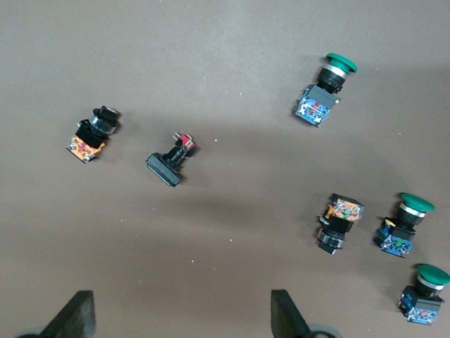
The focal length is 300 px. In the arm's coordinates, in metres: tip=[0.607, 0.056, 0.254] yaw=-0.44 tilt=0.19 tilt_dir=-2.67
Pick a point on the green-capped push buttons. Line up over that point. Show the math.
Green-capped push buttons: pixel (407, 225)
Where the gripper would land: (213, 182)
Error right in the picture ≈ 0.249 m
Error up in the picture ≈ -0.047 m
Picture right, in the arm's axes = (cos(yaw), sin(yaw)) = (cos(-0.44), sin(-0.44)) = (0.905, -0.426)
Picture up, in the arm's axes = (-sin(yaw), cos(yaw)) = (0.426, 0.905)
Move = error right × picture right + error up × picture up = 0.249 × (0.905, -0.426) + (-0.047) × (0.426, 0.905) = (0.205, -0.149) m
New position = tip + move = (0.607, 0.056) + (0.205, -0.149) = (0.812, -0.093) m
Distance to move = √(0.205² + (-0.149)²) = 0.253 m
Lined up already (within 0.02 m)? 0.253 ≥ 0.02, so no
